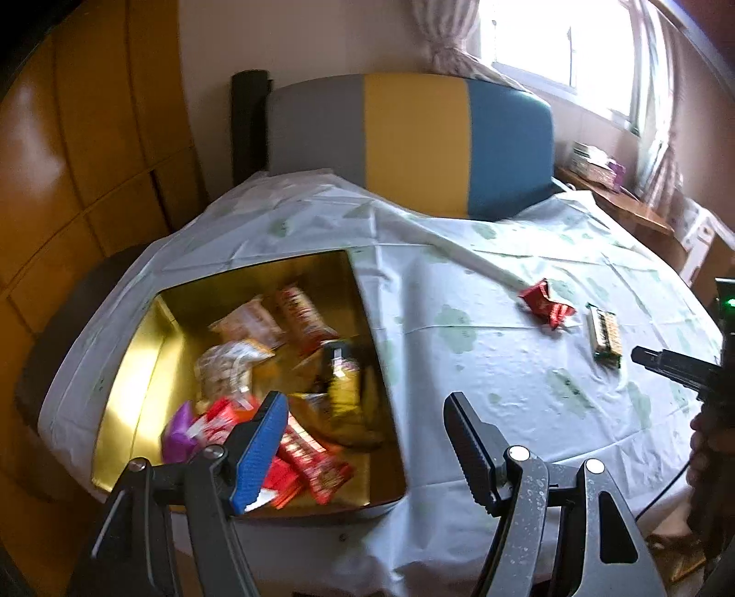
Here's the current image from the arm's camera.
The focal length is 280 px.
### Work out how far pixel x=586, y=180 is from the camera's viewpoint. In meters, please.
0.859m

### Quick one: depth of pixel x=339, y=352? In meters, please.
0.237m

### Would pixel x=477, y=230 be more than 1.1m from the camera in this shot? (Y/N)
N

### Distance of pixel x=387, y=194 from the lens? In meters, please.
0.956m

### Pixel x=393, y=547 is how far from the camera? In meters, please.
0.157m

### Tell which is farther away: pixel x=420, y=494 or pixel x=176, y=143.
pixel x=176, y=143

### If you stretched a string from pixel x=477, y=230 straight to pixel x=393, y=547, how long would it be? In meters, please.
0.497m

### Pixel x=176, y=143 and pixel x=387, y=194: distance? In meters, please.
1.029m

